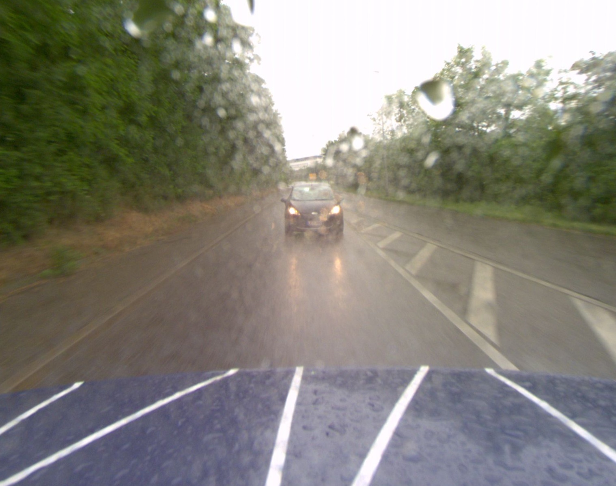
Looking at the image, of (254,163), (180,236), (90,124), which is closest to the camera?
(90,124)

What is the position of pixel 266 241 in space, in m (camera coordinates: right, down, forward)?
(-1.17, -0.07, 10.34)

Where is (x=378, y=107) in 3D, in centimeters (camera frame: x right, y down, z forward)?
(611, -1171, 3066)

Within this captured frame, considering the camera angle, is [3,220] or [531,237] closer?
[3,220]

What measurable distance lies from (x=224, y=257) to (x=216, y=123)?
64.1 ft

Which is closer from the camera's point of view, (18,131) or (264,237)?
(18,131)

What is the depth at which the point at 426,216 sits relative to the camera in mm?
15491

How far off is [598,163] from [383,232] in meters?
7.13

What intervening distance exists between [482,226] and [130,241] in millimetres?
10733

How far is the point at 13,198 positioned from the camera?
6334mm

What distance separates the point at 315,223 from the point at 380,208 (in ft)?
31.1

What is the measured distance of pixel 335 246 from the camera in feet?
30.3

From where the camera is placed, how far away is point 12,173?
20.6ft

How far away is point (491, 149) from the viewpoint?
20.4 metres

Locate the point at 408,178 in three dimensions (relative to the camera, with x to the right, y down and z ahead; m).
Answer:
(7.87, -5.12, 28.75)

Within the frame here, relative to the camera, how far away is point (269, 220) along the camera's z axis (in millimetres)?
15486

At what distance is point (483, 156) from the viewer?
19967mm

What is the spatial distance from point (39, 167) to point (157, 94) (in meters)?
8.08

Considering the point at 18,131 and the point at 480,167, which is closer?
the point at 18,131

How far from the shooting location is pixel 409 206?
69.7 ft

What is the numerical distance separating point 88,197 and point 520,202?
51.1 ft

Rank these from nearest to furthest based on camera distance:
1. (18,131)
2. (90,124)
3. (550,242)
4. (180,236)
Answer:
(18,131) → (90,124) → (550,242) → (180,236)

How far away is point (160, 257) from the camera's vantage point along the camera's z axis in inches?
328
